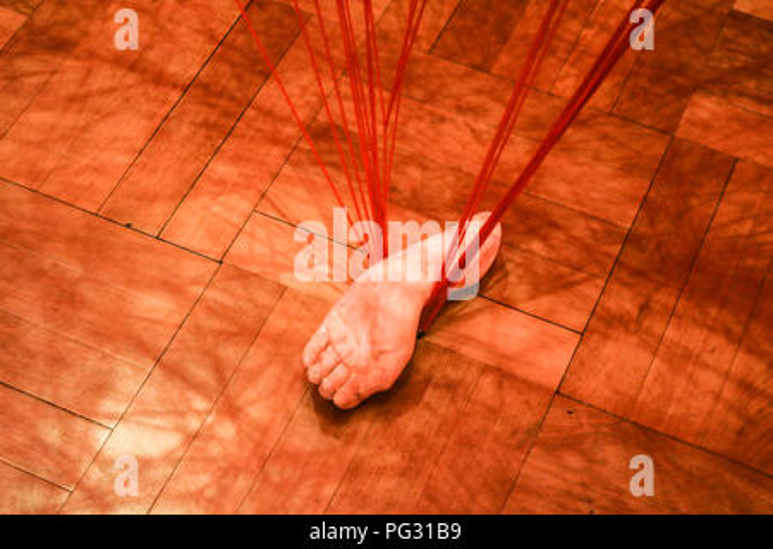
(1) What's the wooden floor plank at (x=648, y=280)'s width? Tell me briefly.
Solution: I'd put it at 6.6 cm.
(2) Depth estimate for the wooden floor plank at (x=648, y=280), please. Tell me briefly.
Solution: Depth: 102.2 cm.
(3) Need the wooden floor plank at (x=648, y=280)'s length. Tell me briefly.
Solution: My estimate is 27.0 cm.
